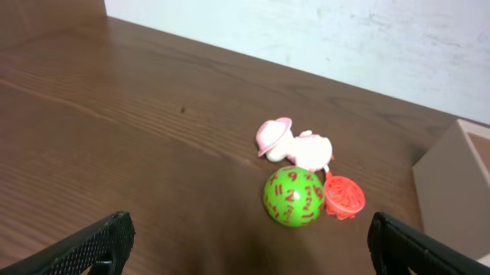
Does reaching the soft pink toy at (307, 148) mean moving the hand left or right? right
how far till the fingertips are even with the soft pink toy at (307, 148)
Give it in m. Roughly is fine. 0.22
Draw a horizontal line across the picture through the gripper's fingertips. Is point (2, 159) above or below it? above
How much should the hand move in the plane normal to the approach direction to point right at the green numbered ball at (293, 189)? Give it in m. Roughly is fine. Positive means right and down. [0.05, 0.08]
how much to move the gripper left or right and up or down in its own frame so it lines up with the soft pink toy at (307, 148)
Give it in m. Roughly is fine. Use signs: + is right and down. [0.08, 0.09]
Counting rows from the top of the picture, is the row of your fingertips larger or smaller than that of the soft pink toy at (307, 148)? larger
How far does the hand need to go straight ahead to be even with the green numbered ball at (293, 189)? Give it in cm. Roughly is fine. 13
